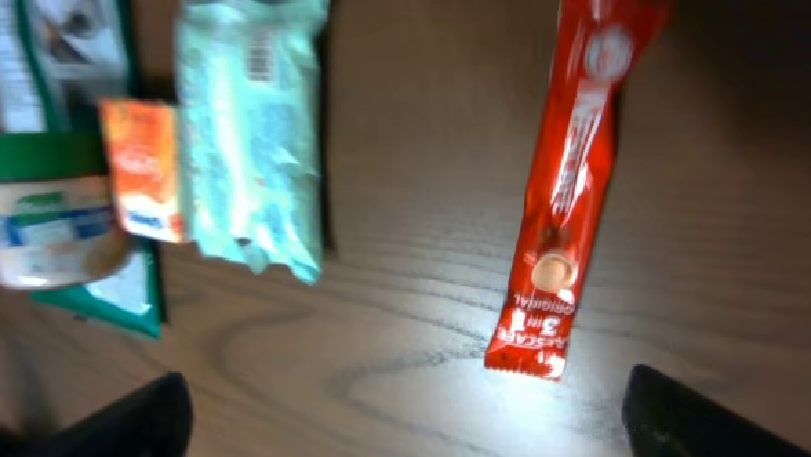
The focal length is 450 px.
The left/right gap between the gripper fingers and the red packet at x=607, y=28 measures 68 millimetres to the right.
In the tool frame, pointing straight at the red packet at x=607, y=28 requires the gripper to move up.
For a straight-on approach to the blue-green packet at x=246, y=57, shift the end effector 71 millimetres to the left and 65 millimetres up.
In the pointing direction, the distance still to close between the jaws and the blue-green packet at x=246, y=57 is 146 millimetres.
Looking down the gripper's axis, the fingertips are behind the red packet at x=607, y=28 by 91 millimetres.
